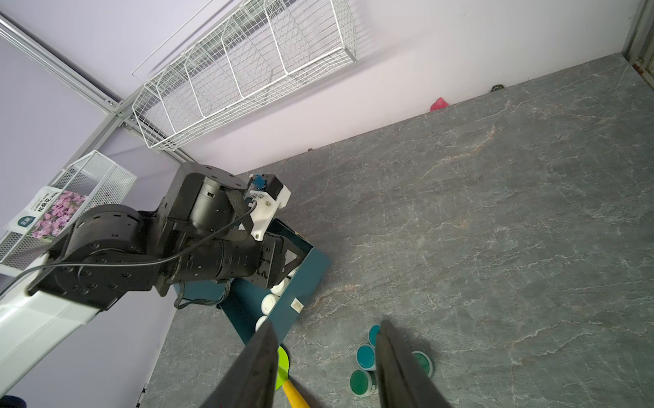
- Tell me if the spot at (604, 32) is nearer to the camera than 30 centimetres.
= no
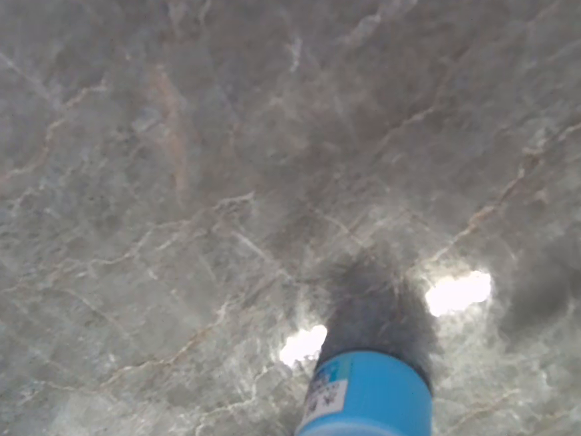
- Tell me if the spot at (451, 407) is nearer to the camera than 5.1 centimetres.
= no
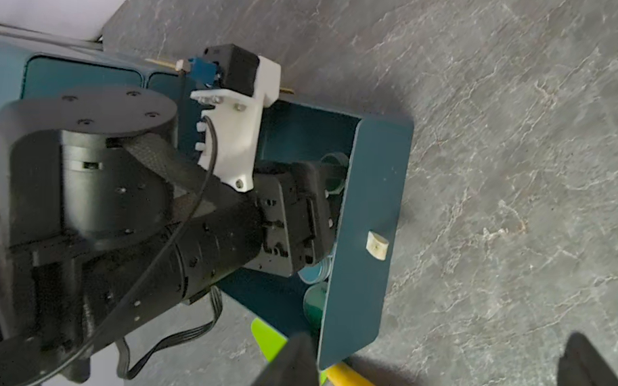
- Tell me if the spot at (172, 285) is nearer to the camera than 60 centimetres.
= yes
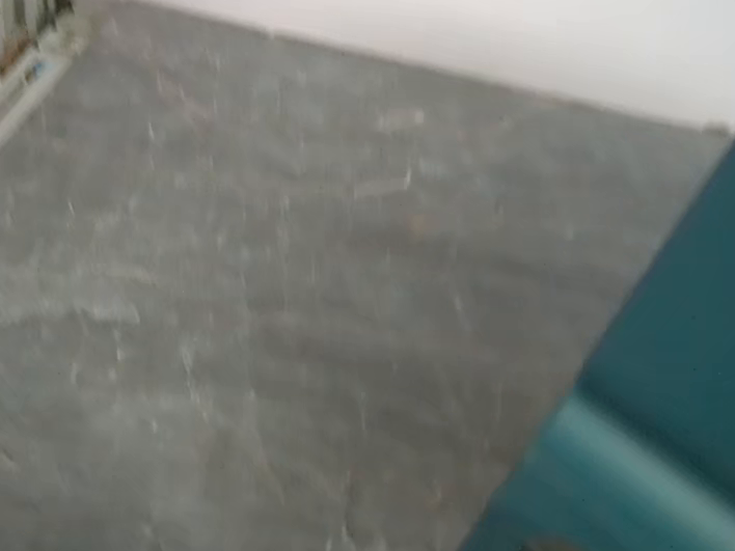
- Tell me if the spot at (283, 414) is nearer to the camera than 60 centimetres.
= yes
